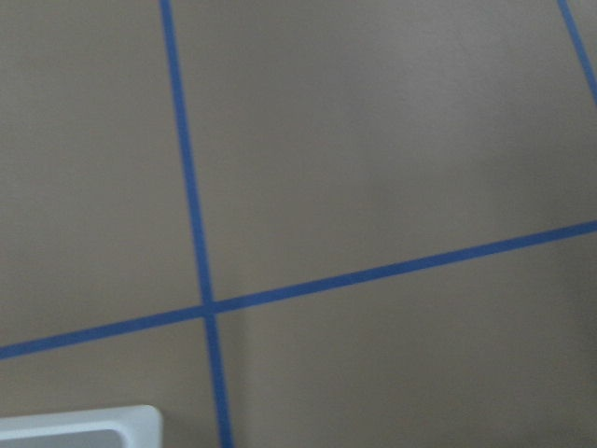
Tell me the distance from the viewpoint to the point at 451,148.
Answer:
~40.1 cm
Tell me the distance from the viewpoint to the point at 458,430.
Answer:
~34.6 cm
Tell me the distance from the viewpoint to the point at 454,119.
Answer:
~40.8 cm
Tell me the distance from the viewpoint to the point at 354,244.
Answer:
~37.5 cm
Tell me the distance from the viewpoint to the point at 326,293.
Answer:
~36.3 cm
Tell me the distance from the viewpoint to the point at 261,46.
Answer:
~41.1 cm
